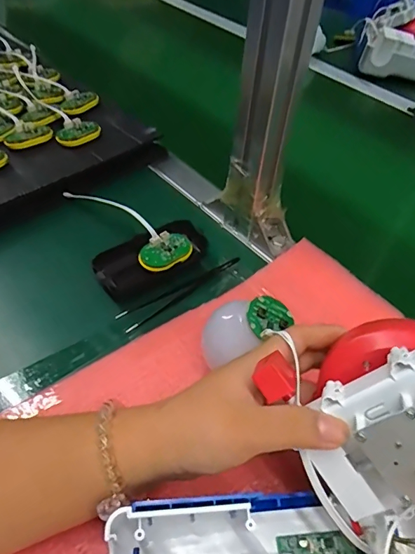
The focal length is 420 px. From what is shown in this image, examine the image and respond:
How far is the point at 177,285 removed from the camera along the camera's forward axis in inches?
15.85

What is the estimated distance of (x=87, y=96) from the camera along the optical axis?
55.4 centimetres

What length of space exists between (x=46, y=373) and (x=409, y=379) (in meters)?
0.270

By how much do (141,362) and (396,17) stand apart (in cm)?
85.4

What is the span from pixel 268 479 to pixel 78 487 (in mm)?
127

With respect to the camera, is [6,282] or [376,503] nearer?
[376,503]

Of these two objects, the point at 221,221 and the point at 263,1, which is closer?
the point at 263,1

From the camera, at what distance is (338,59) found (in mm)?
825

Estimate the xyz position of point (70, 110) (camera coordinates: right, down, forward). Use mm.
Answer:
(-177, -215, 545)

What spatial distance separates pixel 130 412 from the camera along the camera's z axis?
0.812 ft

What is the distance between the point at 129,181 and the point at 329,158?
430 millimetres

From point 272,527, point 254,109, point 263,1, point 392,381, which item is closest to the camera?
point 392,381

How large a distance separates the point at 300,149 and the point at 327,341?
0.598 metres

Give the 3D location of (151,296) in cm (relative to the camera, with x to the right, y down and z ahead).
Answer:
(-5.3, 1.8, 39.3)

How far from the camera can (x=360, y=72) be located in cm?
76.6

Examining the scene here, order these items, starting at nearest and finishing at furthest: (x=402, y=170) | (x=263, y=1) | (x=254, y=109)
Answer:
(x=263, y=1)
(x=254, y=109)
(x=402, y=170)

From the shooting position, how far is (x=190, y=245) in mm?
422

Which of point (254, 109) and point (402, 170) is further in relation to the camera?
point (402, 170)

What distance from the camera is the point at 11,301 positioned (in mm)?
387

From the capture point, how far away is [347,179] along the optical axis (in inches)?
30.58

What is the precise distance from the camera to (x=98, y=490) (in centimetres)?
23.0

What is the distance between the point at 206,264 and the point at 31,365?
18.1cm

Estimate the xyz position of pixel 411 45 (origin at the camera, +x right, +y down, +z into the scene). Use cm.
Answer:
(36.1, -40.8, 74.5)
